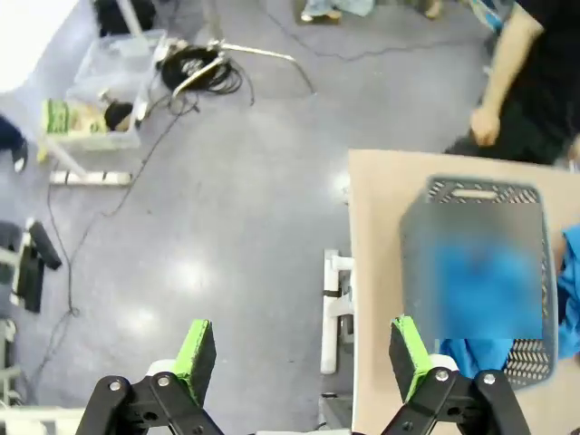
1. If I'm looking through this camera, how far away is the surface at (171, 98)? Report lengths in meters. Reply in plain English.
The camera sees the surface at (171, 98) at a depth of 1.60m.
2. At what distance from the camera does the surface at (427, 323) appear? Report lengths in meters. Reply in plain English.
The distance between the camera and the surface at (427, 323) comes out to 0.37m.
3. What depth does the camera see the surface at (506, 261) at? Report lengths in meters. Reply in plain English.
In this image, the depth of the surface at (506, 261) is roughly 0.38m.
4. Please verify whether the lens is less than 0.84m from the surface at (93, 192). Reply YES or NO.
NO.
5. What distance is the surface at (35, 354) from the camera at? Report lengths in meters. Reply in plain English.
The distance between the lens and the surface at (35, 354) is 1.15m.
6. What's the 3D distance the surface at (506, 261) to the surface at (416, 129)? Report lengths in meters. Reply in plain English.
Going straight from the surface at (506, 261) to the surface at (416, 129) covers 1.36m.
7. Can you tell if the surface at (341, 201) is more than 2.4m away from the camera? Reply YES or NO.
NO.
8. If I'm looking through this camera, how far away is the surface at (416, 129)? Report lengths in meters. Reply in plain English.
In this image, the depth of the surface at (416, 129) is roughly 1.58m.
